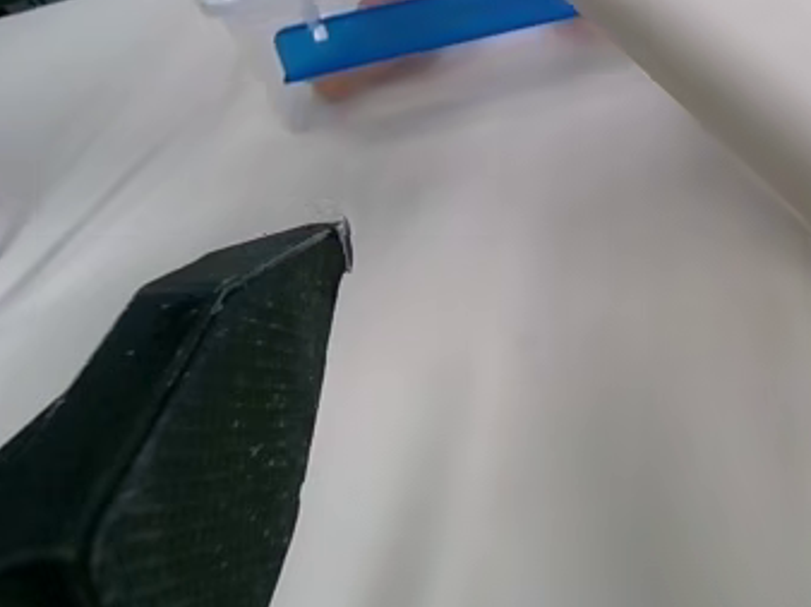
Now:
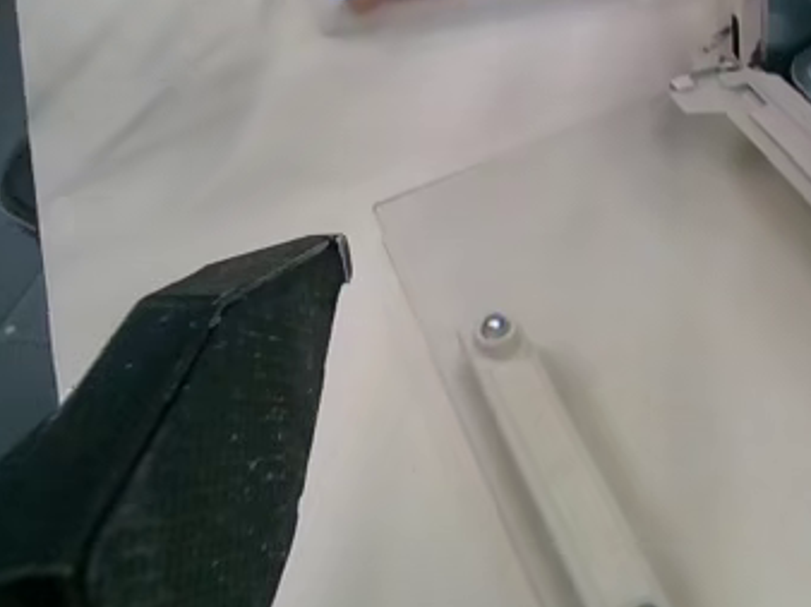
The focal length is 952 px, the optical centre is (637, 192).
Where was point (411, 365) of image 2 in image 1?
[361, 541]
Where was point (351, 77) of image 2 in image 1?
[317, 177]
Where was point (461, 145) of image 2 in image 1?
[440, 248]
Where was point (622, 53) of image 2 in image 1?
[634, 129]
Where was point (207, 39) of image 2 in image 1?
[161, 144]
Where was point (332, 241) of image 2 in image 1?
on the gripper
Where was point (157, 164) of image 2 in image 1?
[83, 290]
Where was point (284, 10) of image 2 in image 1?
[249, 107]
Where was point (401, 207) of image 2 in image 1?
[364, 329]
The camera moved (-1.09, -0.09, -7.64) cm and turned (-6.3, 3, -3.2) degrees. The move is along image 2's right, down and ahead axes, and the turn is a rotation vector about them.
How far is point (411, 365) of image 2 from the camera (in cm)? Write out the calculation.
Same point in image 1: (361, 541)
Lens distortion: small
With the camera's turn undone = (361, 541) rotated by (6.3, -3, 3.2) degrees = (300, 414)
Disparity in x = 300 - 411 = -111 px
Pixels from centre = 300 - 637 = -337 px
Depth = (focal length · move right - pixels from centre · move ahead) / disparity = (952 · (-1.09) - (-337) · (-7.64)) / (-111) = (-1037.68 - 2574.68) / (-111) = -3612.36 / (-111) = 32.5 cm
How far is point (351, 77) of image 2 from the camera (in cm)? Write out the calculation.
Same point in image 1: (317, 177)
Lens distortion: small
With the camera's turn undone = (317, 177) rotated by (6.3, -3, 3.2) degrees = (262, 51)
Disparity in x = 262 - 351 = -89 px
Pixels from centre = 262 - 637 = -375 px
Depth = (focal length · move right - pixels from centre · move ahead) / disparity = (952 · (-1.09) - (-375) · (-7.64)) / (-89) = (-1037.68 - 2865) / (-89) = -3902.68 / (-89) = 43.9 cm
